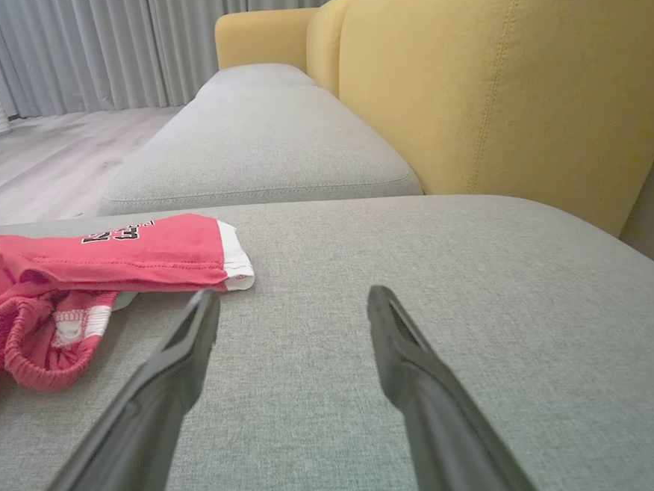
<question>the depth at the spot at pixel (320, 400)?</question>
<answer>18.5 cm.</answer>
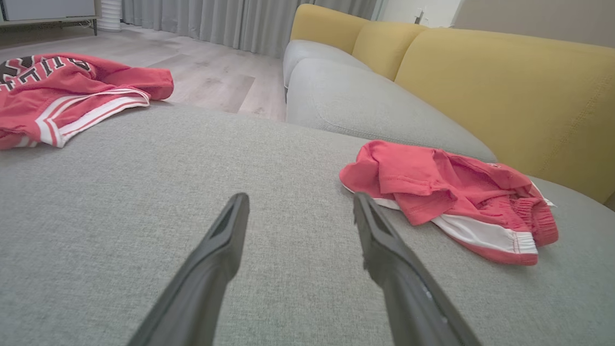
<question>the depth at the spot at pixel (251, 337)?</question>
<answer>15.1 cm.</answer>
